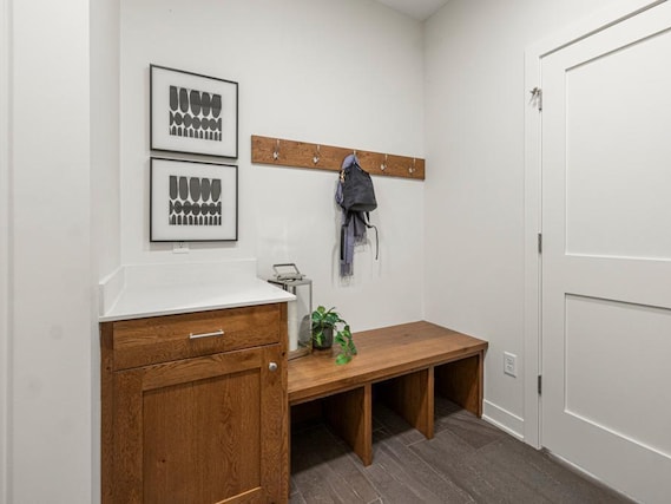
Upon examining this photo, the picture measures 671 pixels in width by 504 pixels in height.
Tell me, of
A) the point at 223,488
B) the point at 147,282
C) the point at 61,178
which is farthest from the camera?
the point at 147,282

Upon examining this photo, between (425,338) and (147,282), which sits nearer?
(147,282)

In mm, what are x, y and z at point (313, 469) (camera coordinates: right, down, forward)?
(-107, 1052, 1577)

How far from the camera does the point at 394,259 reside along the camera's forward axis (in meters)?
2.31

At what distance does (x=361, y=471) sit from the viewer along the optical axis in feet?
5.10

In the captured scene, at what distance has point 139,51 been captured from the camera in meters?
1.55

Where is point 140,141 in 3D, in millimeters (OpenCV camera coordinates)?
(-921, -526, 1566)

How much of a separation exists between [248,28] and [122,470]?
2072 mm

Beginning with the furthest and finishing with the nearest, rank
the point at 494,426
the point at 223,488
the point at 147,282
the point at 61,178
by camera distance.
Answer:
the point at 494,426 > the point at 147,282 > the point at 223,488 > the point at 61,178

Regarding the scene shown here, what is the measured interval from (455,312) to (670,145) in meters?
1.34

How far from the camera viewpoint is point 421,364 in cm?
174

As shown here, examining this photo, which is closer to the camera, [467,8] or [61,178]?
[61,178]

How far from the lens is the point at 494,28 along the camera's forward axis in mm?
1870

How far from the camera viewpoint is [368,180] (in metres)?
2.02

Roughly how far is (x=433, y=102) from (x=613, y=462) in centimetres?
226

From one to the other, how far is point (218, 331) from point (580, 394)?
167 cm

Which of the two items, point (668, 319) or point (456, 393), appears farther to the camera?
point (456, 393)

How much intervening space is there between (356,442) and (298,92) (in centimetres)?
197

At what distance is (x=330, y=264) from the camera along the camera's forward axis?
2.08 m

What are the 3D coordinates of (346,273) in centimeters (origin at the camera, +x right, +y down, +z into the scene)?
(7, 14, 212)

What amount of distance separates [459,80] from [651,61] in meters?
1.03

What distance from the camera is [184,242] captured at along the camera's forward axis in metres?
1.66

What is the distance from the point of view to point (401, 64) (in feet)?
7.53
